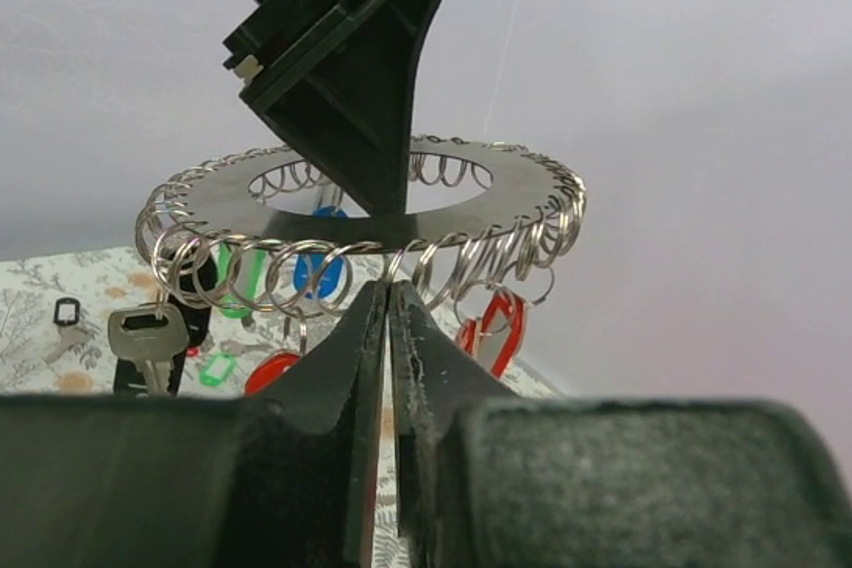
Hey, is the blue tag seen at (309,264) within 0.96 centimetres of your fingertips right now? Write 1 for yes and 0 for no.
0
